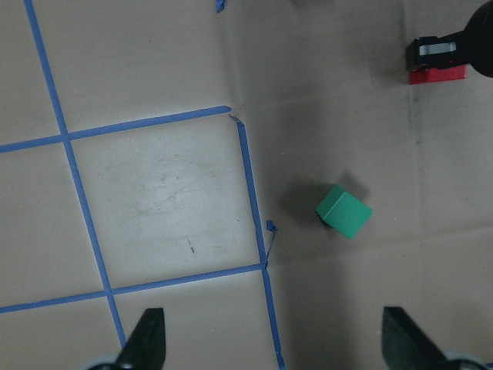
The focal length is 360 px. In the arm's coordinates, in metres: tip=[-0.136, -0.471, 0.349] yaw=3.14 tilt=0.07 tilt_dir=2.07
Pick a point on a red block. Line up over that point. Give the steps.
Red block: at (434, 75)
Where the gripper would land: (249, 182)
Error right in the picture ≈ 0.228 m
Error up in the picture ≈ 0.136 m
Picture right, in the arm's axes = (cos(yaw), sin(yaw)) = (cos(3.14), sin(3.14)) = (-1.000, 0.002)
Picture up, in the arm's axes = (-sin(yaw), cos(yaw)) = (-0.002, -1.000)
Move = error right · picture right + error up · picture up = 0.228 · (-1.000, 0.002) + 0.136 · (-0.002, -1.000) = (-0.228, -0.136) m
New position = tip + move = (-0.136, -0.471) + (-0.228, -0.136) = (-0.364, -0.607) m
Length of the move = √((-0.228)² + (-0.136)²) = 0.265 m
Lined up before the move (within 0.02 m)? 0.265 ≥ 0.02, so no
